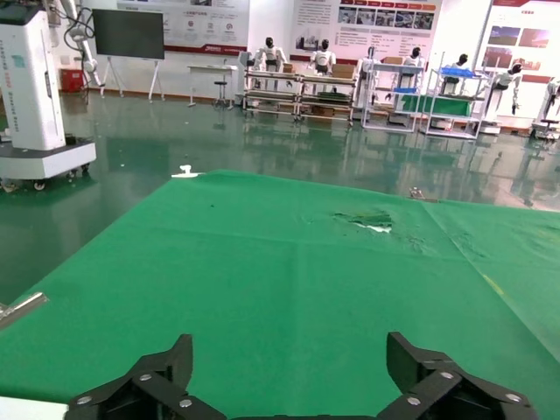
**Question:** Is the separation between the spot at pixel (122, 86) and the camera under 10 metres?
**Answer:** Yes

**Question:** Measure the spot at pixel (332, 16) to the spot at pixel (150, 187), straight line. (in metres) Roughly is fine. Digits only.
**Answer:** 4.2

**Question:** What is the depth value of the spot at pixel (341, 108)? (in metres) Roughly is fine. Digits only.
**Answer:** 5.5

**Question:** depth of the spot at pixel (150, 187)
(in metres) Roughly is fine. Digits only.
**Answer:** 2.7

**Question:** Camera distance of the spot at pixel (332, 16)? (in metres) Roughly is fine. Digits only.
**Answer:** 5.2

